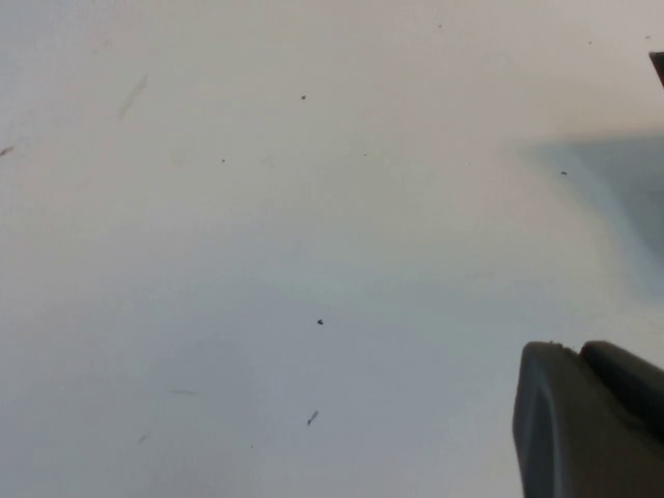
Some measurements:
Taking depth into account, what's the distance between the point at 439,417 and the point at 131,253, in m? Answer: 0.189 m.
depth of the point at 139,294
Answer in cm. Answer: 31.5 cm.
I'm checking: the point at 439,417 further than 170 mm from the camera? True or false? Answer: True.
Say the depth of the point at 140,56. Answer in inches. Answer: 20.8 in.
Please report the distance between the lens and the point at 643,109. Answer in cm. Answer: 37.0 cm.
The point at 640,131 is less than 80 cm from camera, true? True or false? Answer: True.
